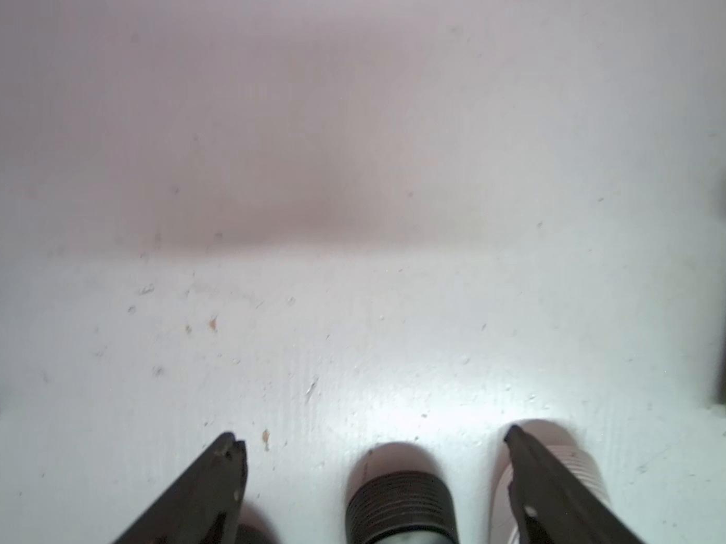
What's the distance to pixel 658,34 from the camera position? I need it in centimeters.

Approx. 17.1 cm

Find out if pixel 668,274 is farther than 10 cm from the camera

Yep

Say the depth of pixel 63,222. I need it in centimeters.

Approx. 16.8 cm

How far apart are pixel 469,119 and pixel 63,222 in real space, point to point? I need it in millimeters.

Approx. 202 mm

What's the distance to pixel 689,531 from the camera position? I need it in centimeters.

Approx. 21.2 cm

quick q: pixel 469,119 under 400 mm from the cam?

Yep

